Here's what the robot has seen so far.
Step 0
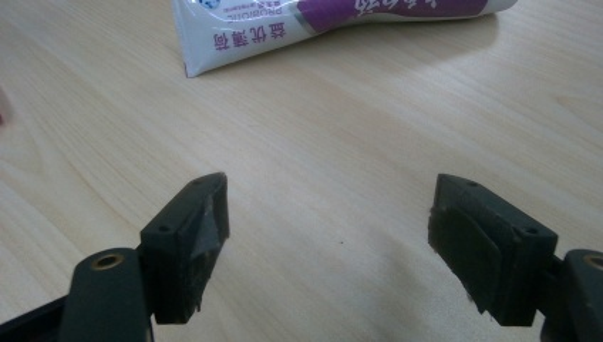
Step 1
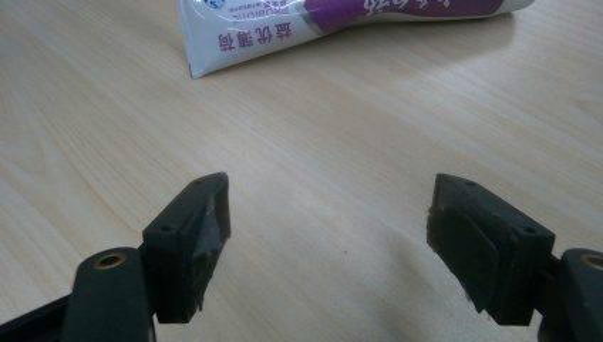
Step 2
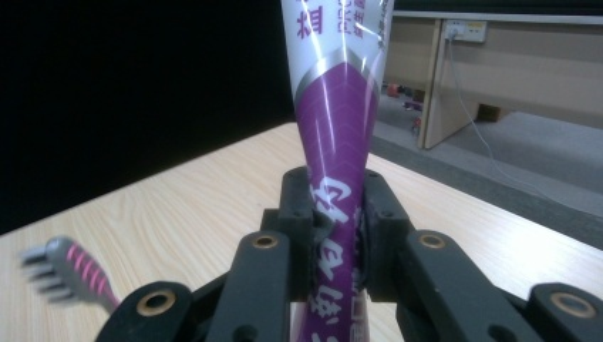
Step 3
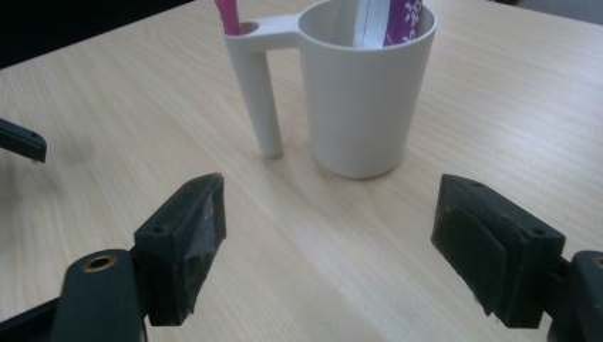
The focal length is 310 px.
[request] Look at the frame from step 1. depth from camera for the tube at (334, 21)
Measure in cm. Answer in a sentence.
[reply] Relative to the camera, the tube at (334, 21) sits at a depth of 16.5 cm.
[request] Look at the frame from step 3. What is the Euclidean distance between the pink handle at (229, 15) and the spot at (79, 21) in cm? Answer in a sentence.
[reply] The spot at (79, 21) lies at a distance from the pink handle at (229, 15) of about 43.0 cm.
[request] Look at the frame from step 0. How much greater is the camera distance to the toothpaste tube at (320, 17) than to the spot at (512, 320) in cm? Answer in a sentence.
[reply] Relative to the spot at (512, 320), the toothpaste tube at (320, 17) is further back by 10.0 cm.
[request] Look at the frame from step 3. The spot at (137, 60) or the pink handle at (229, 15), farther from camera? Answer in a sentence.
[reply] Comparing the spot at (137, 60) with the pink handle at (229, 15), the object at greater depth is the spot at (137, 60).
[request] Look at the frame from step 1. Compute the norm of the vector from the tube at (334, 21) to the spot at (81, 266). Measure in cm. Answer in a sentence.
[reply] The Euclidean distance from the tube at (334, 21) to the spot at (81, 266) measures 15.6 cm.
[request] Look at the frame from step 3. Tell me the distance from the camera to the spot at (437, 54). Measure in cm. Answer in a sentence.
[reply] The camera sees the spot at (437, 54) at a depth of 32.2 cm.
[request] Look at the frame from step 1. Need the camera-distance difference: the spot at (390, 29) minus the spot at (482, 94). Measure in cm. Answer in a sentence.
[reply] The difference in camera distance, the spot at (390, 29) minus the spot at (482, 94), is 2.7 cm.
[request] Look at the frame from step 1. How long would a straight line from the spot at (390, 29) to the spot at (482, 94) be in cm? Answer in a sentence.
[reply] The actual distance between the spot at (390, 29) and the spot at (482, 94) is close to 6.7 cm.
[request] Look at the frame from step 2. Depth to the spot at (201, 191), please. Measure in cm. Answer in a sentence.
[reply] Looking through the camera, the spot at (201, 191) is about 44.8 cm away.
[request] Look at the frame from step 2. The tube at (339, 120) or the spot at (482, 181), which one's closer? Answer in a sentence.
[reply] In the comparison between the spot at (482, 181) and the tube at (339, 120), the closer to the camera is the tube at (339, 120).
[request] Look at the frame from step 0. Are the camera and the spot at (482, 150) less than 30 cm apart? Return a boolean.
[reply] True
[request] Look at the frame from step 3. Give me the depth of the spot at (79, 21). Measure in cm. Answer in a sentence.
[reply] Along the camera's viewing axis, the spot at (79, 21) is 45.0 cm out.
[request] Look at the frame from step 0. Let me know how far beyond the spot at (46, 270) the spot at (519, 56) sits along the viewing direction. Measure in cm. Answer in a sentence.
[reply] The depth of the spot at (519, 56) exceeds that of the spot at (46, 270) by 5.4 cm.
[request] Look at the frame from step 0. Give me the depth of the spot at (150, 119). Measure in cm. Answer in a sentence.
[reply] In camera coordinates, the spot at (150, 119) has a depth of 16.2 cm.
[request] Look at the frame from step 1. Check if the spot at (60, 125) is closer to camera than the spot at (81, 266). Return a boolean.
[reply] False
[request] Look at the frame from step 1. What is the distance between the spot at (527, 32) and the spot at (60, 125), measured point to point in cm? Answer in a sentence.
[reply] The estimated distance from the spot at (60, 125) to the spot at (527, 32) is 26.7 cm.
